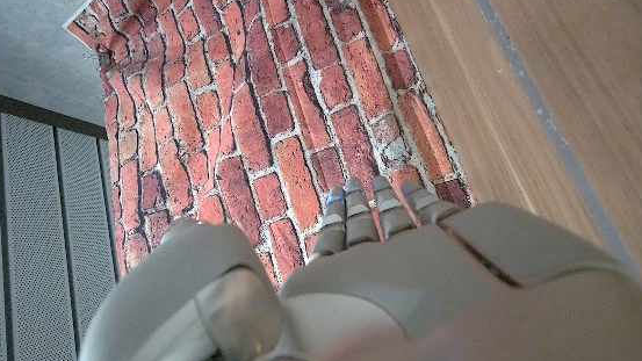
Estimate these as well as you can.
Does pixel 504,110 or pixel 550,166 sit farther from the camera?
Pixel 504,110.
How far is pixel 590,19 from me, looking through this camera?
6.8 in.
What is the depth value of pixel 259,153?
22.4 in.
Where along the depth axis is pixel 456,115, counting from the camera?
17.3 in.
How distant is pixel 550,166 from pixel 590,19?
5.2 in.
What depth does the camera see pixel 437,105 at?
20.2 in.
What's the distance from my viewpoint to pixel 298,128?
22.5 in.
